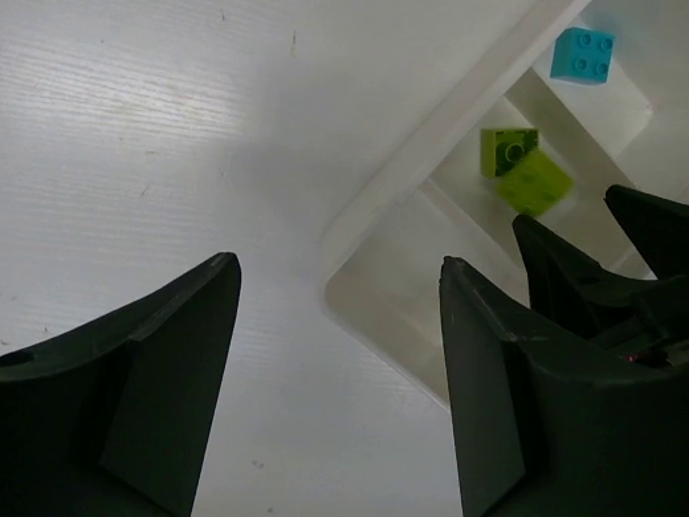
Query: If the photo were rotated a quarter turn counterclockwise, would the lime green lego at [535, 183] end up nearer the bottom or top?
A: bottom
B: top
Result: B
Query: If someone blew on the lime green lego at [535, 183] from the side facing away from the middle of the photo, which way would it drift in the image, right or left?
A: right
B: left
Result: B
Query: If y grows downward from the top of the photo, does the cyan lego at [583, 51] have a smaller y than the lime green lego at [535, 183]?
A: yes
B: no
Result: A
